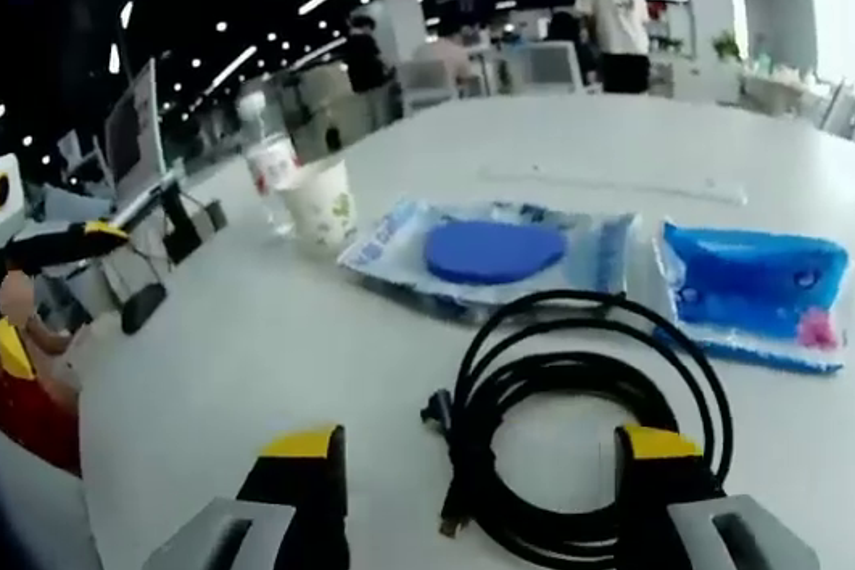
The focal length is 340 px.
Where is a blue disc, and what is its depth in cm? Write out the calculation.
Pixel: (487, 248)
Edges: (424, 251), (564, 251)
Size in the image = 564 − 424 = 140 px
Physical size ≈ 10.0 cm
Depth = focal length × physical size / size in the image = 340 × 10.0 / 140 = 24.3 cm
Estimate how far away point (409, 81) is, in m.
2.643
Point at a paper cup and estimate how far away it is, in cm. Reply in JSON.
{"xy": [322, 203], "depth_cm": 26.4}
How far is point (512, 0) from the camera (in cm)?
236.5
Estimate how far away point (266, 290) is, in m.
0.279
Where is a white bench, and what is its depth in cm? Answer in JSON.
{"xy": [247, 369], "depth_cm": 20.1}
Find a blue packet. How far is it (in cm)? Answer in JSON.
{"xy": [752, 297], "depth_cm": 15.1}
